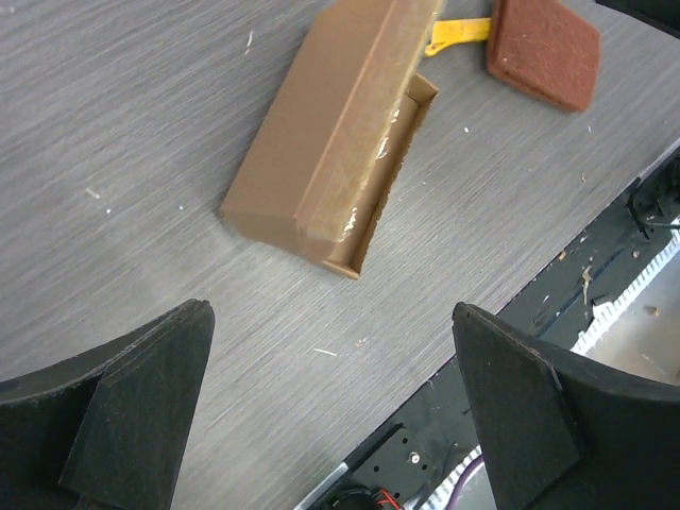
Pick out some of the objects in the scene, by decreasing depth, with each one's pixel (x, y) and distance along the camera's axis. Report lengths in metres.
yellow plastic box cutter: [445, 34], 0.425 m
brown cardboard box: [313, 183], 0.245 m

